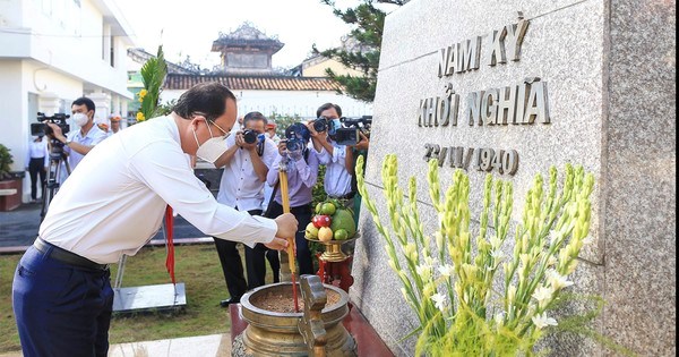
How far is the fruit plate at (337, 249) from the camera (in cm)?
365.6
